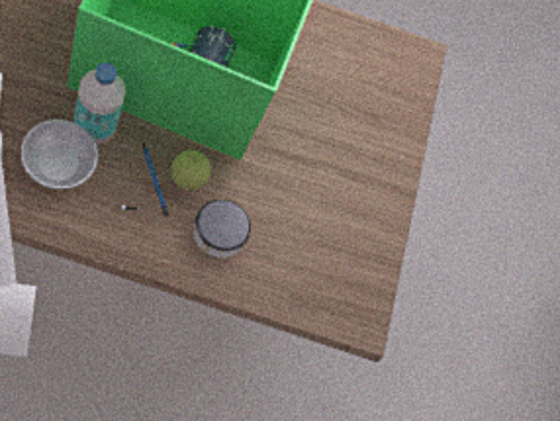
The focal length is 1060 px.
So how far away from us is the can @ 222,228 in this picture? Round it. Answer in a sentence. From the viewpoint of this photo, the can @ 222,228 is 1.6 m away.
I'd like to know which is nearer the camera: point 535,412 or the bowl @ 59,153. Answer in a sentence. Of the bowl @ 59,153 and point 535,412, the one nearer the lens is the bowl @ 59,153.
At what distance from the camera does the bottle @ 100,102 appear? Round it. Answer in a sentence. The z-distance from the camera to the bottle @ 100,102 is 1.5 m.
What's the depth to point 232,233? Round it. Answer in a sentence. Seen from the camera, point 232,233 lies at a depth of 1.6 m.
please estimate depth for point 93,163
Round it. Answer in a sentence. The depth of point 93,163 is 1.6 m.
